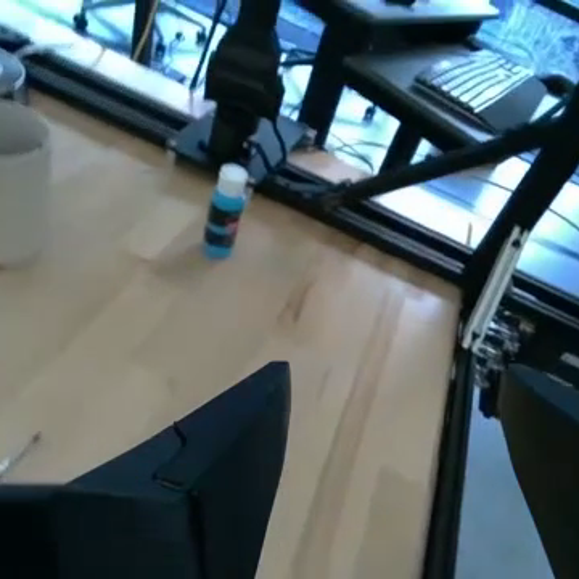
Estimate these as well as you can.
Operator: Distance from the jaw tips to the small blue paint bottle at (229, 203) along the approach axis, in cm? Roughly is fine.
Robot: Something like 42 cm.
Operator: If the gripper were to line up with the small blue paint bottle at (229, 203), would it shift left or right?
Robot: It's left for the small blue paint bottle at (229, 203).
